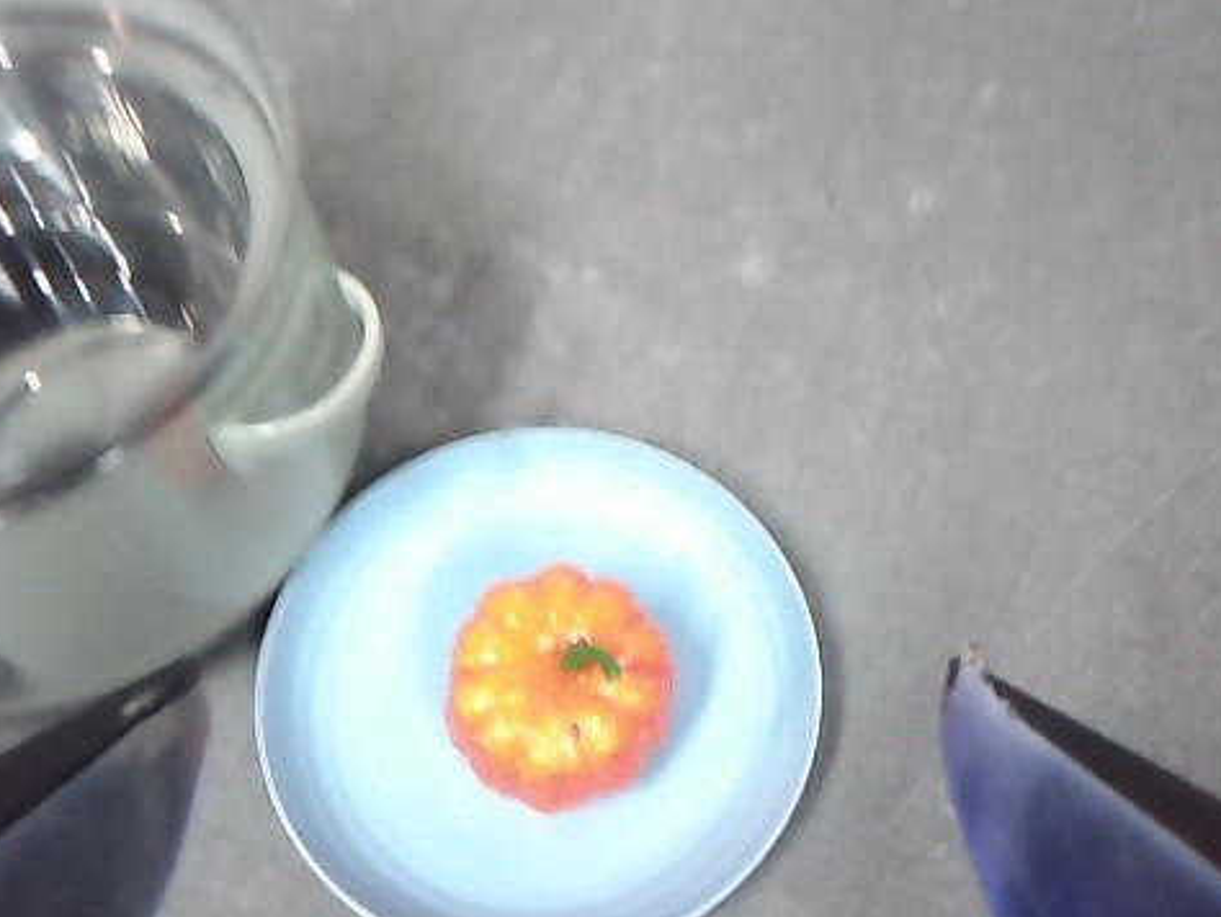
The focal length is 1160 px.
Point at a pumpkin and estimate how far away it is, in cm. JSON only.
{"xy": [560, 689], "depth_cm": 37.2}
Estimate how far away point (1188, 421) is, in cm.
47.9
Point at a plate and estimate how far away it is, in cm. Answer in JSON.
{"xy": [722, 624], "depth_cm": 43.6}
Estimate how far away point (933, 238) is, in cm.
53.6
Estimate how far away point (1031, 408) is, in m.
0.485
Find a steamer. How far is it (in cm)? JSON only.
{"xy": [119, 544], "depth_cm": 35.3}
